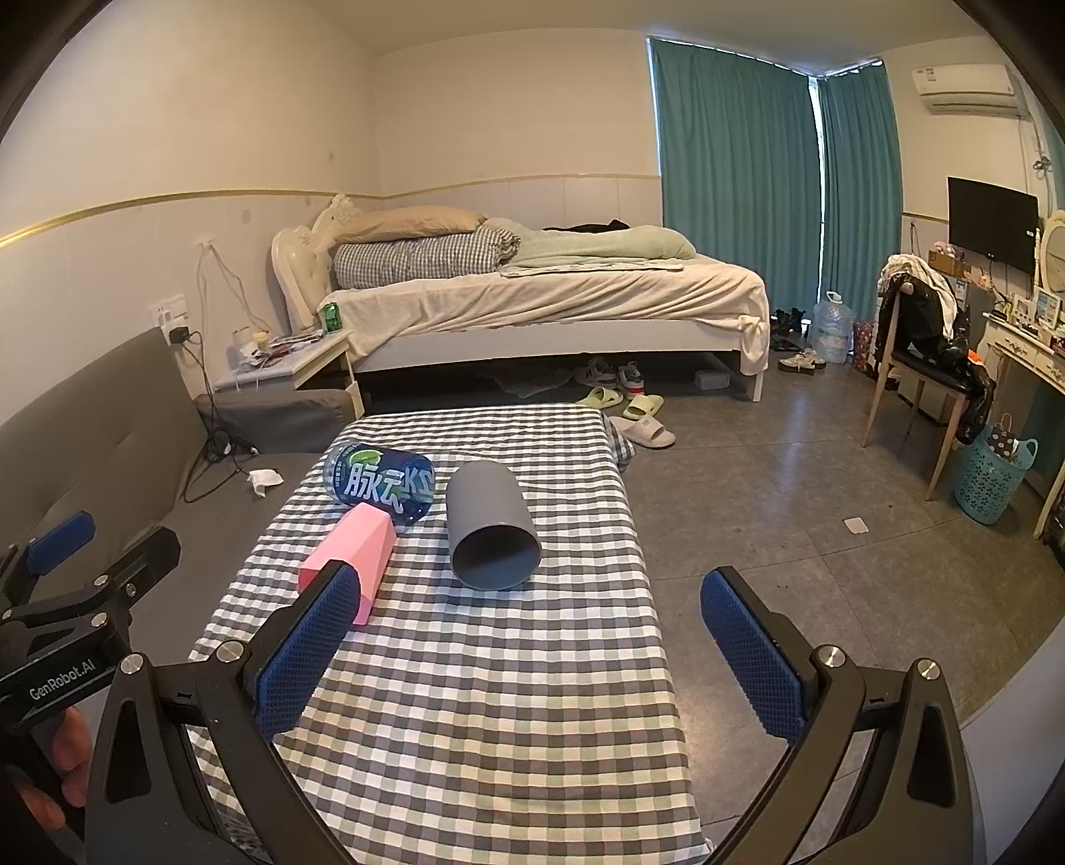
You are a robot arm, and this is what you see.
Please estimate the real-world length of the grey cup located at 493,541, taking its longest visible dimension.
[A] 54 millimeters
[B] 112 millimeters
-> B
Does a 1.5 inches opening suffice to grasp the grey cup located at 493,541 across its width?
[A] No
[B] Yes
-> A
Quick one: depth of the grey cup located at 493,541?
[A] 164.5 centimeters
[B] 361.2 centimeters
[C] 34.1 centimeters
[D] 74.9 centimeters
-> C
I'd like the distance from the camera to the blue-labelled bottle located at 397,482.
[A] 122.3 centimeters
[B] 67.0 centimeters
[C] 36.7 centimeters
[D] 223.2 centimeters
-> C
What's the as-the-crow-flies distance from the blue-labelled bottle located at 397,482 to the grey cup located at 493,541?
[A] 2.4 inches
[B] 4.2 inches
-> B
